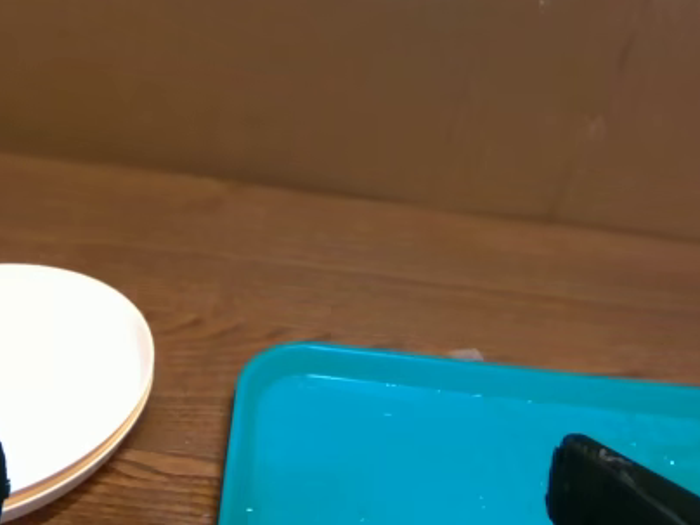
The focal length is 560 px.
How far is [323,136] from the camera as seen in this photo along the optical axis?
1.948 feet

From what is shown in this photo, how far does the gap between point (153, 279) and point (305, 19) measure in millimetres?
288

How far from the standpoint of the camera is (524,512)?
0.305 metres

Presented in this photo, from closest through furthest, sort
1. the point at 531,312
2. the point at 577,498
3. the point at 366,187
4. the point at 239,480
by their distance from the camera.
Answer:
the point at 577,498 → the point at 239,480 → the point at 531,312 → the point at 366,187

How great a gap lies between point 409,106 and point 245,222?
0.208m

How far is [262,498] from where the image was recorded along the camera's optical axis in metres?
0.275

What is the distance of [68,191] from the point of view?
0.516 metres

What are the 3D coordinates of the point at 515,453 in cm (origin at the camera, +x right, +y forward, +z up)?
(9.5, 34.1, -11.1)

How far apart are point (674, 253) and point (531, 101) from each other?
0.236 meters

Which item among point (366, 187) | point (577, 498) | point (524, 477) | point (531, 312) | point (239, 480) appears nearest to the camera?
point (577, 498)

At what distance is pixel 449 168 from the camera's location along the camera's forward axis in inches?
24.68

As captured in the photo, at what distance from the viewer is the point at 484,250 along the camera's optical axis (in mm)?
575

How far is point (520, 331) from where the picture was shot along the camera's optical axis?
1.507 ft

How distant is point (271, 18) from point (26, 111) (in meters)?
0.280

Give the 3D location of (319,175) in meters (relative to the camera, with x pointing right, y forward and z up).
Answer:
(-0.035, 0.619, 0.095)

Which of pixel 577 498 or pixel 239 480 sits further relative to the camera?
pixel 239 480

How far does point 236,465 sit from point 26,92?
1.577 ft

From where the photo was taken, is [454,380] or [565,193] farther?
[565,193]

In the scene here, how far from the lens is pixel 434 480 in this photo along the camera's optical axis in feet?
1.018

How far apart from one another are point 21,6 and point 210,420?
1.495 ft

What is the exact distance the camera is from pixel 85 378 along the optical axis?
0.306 m

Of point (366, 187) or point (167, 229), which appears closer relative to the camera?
point (167, 229)

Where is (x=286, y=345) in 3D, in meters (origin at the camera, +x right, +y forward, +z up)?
(-0.041, 0.355, -0.053)
